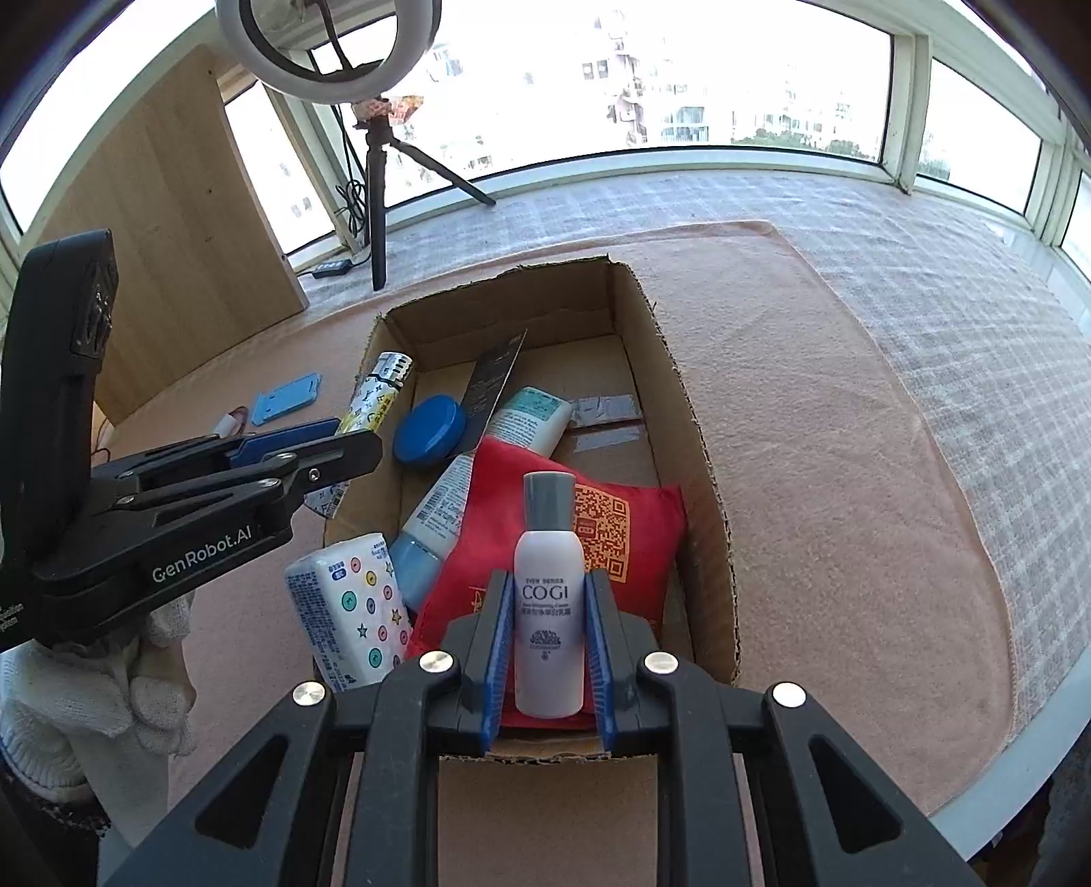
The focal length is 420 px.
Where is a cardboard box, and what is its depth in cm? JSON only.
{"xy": [547, 811], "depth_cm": 15.3}
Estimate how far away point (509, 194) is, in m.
0.461
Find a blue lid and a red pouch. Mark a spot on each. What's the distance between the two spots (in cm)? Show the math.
Blue lid: at (434, 426), depth: about 23.9 cm
Red pouch: at (631, 531), depth: about 16.3 cm
Difference across the image: about 11.1 cm
Depth difference = 23.9 - 16.3 = 7.6 cm
Straight-line distance = sqrt(difference across the image^2 + depth difference^2) = sqrt(11.1^2 + 7.6^2) = 13.5 cm
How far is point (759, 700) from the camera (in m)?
0.067
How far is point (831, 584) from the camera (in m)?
0.179
